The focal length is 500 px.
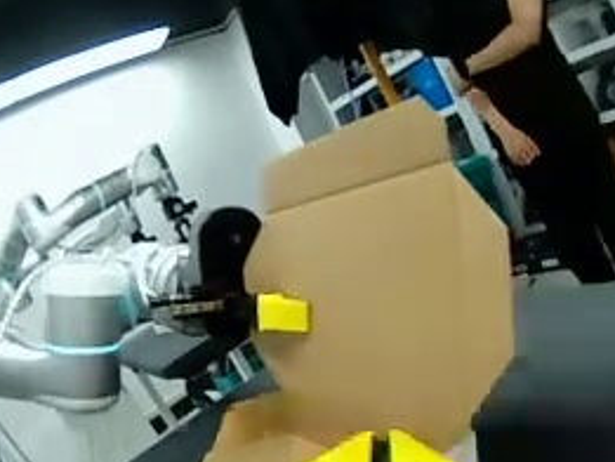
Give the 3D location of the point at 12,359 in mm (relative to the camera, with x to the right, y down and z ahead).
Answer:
(-328, 135, 461)

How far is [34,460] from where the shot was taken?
241.3 cm

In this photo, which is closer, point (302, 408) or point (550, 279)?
point (302, 408)

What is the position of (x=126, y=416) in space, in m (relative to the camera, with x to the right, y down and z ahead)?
(-1.083, 1.054, 2.602)

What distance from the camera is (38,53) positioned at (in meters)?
3.011

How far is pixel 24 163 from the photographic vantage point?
292.1 cm

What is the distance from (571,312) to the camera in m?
0.521

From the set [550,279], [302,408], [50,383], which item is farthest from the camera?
[550,279]

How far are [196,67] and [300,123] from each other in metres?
0.972

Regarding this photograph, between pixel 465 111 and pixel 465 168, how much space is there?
41.6 centimetres

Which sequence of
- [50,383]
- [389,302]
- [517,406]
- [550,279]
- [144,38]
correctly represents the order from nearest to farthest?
[389,302], [517,406], [50,383], [550,279], [144,38]

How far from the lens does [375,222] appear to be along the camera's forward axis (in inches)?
11.69

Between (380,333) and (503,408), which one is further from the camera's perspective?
(503,408)

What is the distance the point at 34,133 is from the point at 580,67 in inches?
135.80

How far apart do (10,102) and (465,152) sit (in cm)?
308.9

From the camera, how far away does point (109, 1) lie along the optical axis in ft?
10.884

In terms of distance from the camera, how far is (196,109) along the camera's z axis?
3.673 metres

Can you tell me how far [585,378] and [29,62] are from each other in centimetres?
368.3

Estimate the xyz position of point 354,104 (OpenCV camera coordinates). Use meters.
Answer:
(0.361, -1.002, 3.826)

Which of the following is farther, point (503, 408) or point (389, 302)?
point (503, 408)

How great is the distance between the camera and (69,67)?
2891 mm

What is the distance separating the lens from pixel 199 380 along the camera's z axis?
1443mm
